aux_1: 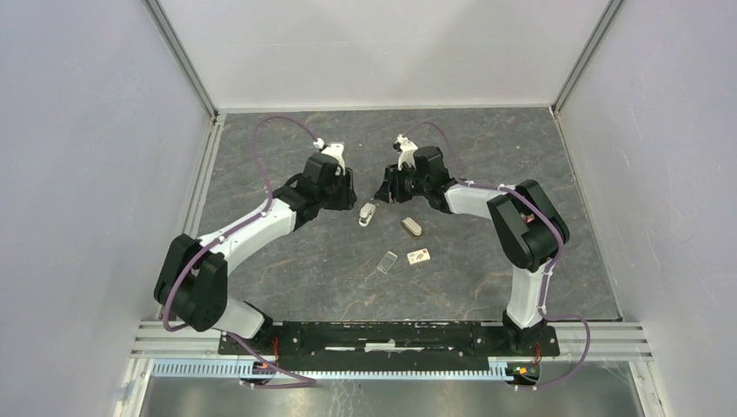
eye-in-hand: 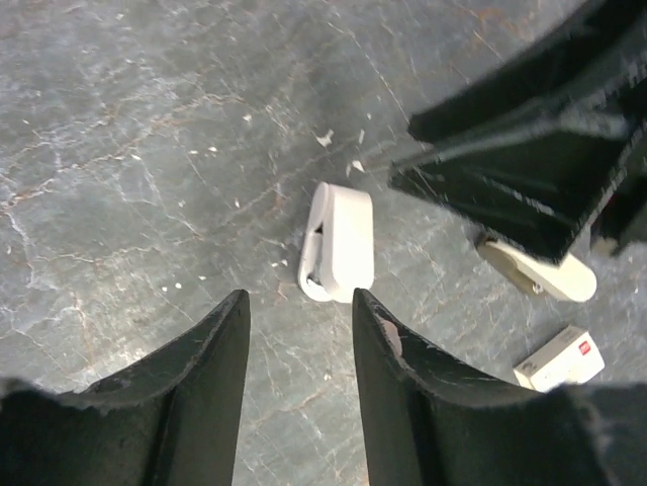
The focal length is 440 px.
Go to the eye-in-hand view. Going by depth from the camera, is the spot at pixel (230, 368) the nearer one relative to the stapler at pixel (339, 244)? Yep.
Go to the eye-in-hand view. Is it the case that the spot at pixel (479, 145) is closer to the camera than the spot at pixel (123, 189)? Yep.
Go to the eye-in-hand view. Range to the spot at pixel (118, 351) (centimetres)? Roughly 23.0 centimeters.
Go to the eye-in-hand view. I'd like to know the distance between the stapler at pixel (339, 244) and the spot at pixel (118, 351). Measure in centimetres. Roughly 13.2 centimeters.
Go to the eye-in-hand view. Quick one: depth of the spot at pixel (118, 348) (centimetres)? Roughly 23.0 centimeters.
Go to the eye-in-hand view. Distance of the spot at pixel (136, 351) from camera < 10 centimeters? Nope.
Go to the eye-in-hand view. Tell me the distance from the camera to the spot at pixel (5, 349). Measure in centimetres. Roughly 21.5 centimeters.
